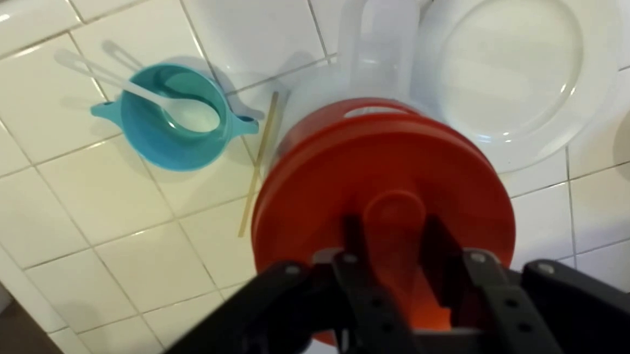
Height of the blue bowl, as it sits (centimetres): 6.4
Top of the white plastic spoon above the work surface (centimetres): 3.6
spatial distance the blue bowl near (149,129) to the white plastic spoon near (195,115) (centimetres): 4.5
